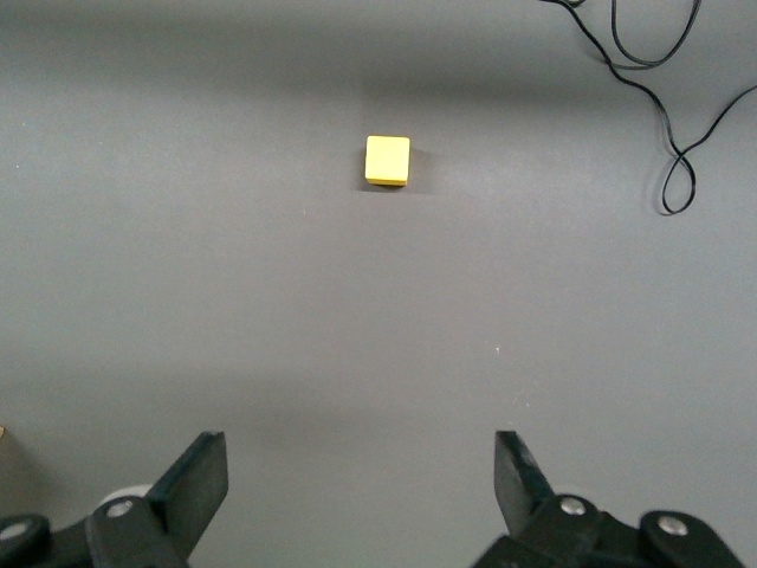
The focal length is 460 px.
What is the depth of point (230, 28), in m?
0.576
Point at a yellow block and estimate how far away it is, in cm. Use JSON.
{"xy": [387, 153], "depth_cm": 53.5}
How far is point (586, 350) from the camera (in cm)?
59.3
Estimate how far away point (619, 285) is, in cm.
58.3
